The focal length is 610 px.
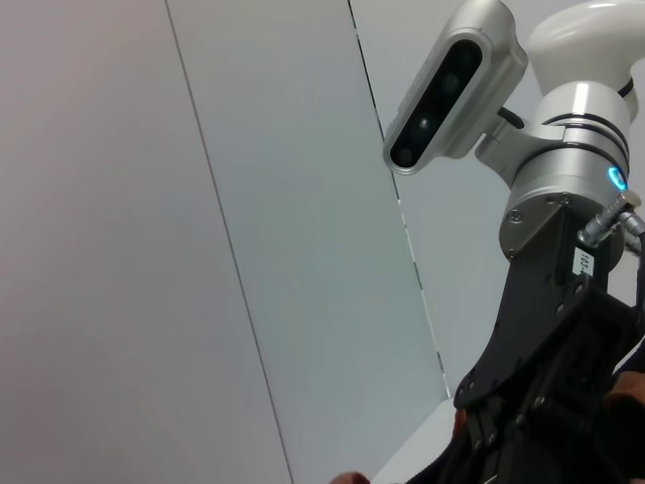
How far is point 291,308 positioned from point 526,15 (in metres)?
0.49

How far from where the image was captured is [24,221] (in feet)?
1.35

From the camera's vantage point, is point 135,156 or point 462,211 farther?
point 462,211

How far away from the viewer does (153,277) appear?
494 mm

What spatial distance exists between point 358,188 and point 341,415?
30.2 centimetres

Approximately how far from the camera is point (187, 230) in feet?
1.76

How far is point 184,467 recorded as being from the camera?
484mm

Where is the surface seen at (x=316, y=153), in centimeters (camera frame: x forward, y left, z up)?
(74.8, -0.1, 11.1)

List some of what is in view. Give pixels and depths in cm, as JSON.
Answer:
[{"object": "grey panelled wall", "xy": [253, 202], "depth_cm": 62.4}]

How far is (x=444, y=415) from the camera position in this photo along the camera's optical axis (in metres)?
0.86

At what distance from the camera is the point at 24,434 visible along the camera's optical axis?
1.259 feet

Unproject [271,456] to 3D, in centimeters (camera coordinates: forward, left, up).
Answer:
(57.3, 4.1, -19.6)

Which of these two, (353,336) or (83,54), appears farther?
(353,336)

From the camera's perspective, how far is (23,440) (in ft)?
1.26

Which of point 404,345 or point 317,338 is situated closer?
point 317,338

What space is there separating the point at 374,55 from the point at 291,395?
1.717 ft

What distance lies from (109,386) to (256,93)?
0.36 meters

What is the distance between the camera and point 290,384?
0.62 m
